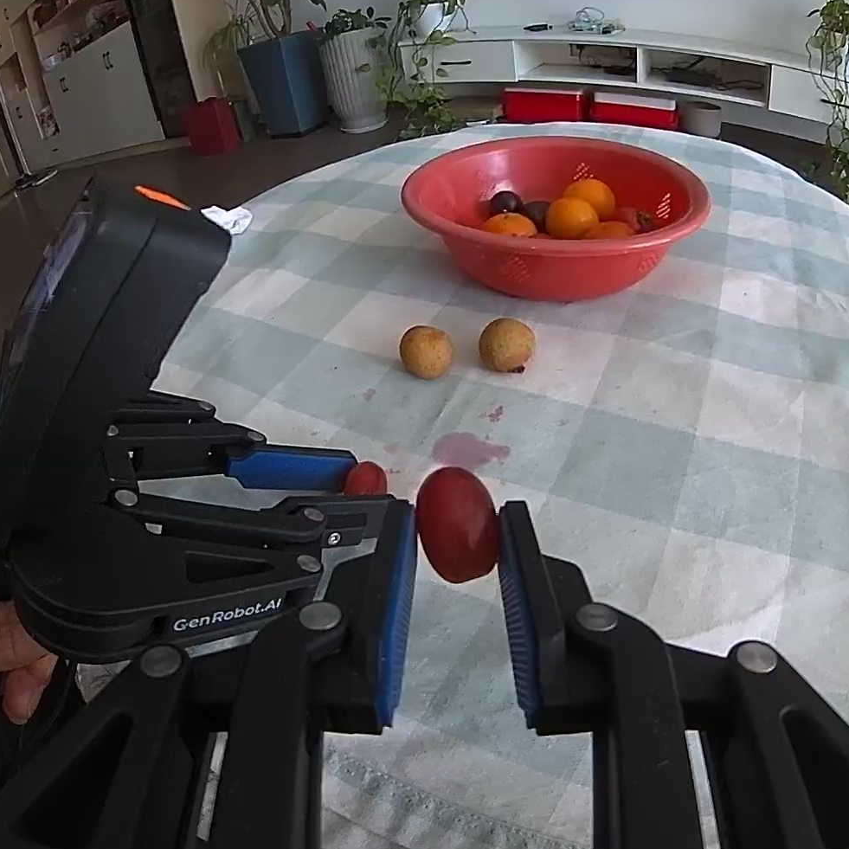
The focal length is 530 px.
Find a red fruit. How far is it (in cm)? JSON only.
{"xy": [453, 510], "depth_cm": 11.8}
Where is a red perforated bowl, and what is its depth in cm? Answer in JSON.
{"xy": [444, 197], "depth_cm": 35.7}
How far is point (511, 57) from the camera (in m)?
1.818
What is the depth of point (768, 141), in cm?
175.6
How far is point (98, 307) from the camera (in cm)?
8.3
